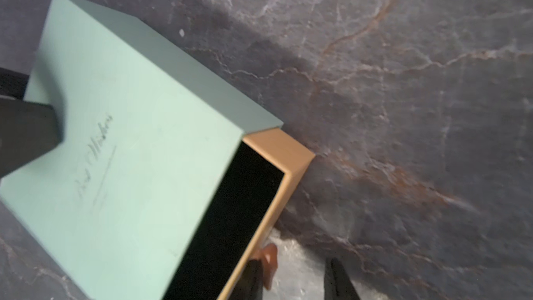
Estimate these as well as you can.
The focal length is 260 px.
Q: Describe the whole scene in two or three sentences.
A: A pale mint-green box with cursive writing on top lies on a dark grey, marble-patterned surface with white and rusty brown veins. A tan inner section sticks out of its open end, showing a dark interior. Dark gripper parts show at the left and bottom edges, and a small reddish-brown object is near the bottom.
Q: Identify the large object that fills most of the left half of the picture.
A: It is a pale mint-green box with a tan inner section sticking out of its open end.
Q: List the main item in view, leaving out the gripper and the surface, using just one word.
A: Box
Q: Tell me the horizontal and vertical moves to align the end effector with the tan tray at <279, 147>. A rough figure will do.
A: 0 centimetres left, 4 centimetres up
